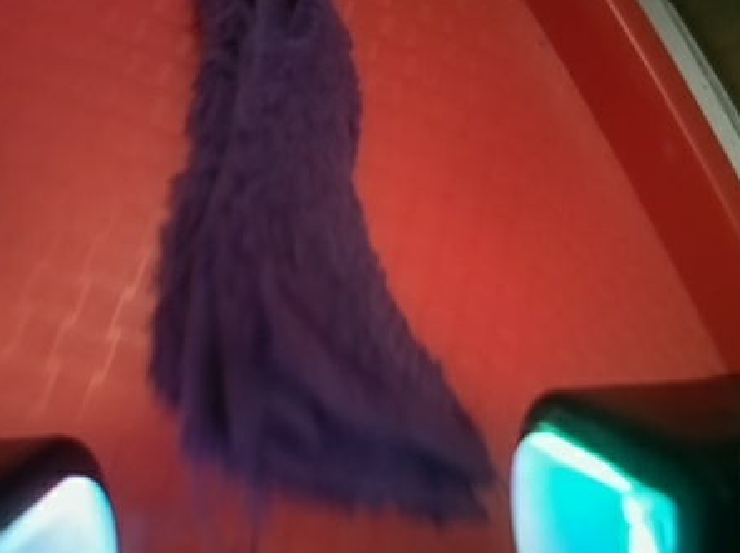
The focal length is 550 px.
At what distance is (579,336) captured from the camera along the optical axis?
136mm

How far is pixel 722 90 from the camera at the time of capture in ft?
0.518

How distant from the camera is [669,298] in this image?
0.479 feet

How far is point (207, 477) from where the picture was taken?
4.03 inches

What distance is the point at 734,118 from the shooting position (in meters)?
0.158

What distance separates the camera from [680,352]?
0.472ft

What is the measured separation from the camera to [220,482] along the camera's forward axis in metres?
0.103
